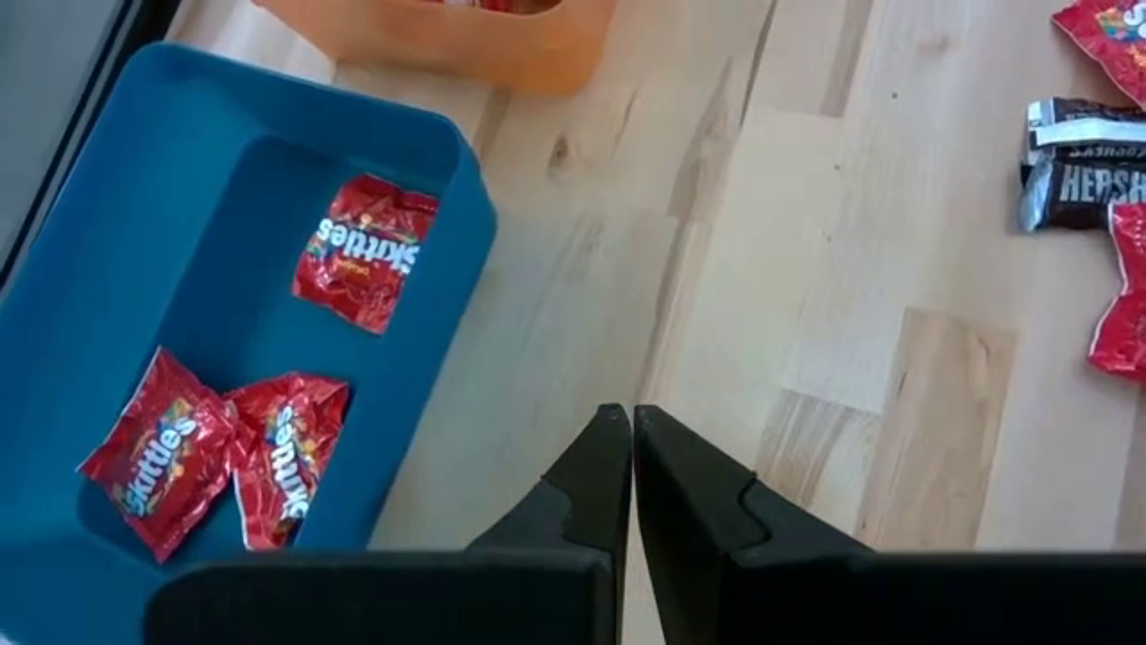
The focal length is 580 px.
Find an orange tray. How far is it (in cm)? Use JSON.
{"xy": [530, 52], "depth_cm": 26.4}
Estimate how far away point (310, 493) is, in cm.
25.9
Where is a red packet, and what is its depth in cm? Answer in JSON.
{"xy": [165, 455], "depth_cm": 28.7}
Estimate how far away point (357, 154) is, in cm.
29.9
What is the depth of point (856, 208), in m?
0.257
